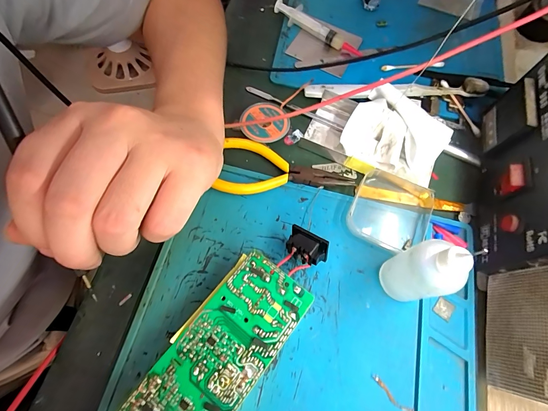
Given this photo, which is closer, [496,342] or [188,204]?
[188,204]

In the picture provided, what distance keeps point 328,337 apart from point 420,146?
191 mm

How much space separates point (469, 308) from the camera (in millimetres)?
231

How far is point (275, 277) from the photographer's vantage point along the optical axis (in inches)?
8.42

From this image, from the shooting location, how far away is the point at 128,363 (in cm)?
20.7

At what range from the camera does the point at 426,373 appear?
0.217m

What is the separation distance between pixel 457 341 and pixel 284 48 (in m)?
0.319

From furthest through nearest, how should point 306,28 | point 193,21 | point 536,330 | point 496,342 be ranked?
point 306,28, point 193,21, point 496,342, point 536,330

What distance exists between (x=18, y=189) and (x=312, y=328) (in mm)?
194

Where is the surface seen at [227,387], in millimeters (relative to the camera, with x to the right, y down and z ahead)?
(-29, 113, 186)

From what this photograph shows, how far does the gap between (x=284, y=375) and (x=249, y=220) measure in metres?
0.119

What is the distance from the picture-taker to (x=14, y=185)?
123 mm

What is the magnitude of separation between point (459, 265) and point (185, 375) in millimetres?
178

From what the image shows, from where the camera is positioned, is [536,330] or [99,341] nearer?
[536,330]

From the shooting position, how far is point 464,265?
17.0 centimetres

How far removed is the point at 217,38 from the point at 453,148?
0.243 meters

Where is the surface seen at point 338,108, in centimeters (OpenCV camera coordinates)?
(6.4, -9.8, 30.1)

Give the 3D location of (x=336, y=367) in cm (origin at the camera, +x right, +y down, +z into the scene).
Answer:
(4.5, 11.7, 21.6)

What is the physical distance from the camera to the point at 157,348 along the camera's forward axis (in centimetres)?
21.3

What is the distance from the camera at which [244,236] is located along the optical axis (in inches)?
9.72

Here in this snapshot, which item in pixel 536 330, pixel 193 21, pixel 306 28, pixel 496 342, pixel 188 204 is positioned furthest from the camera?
pixel 306 28

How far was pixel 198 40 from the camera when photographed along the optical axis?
0.255m

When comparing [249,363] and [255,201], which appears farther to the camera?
[255,201]
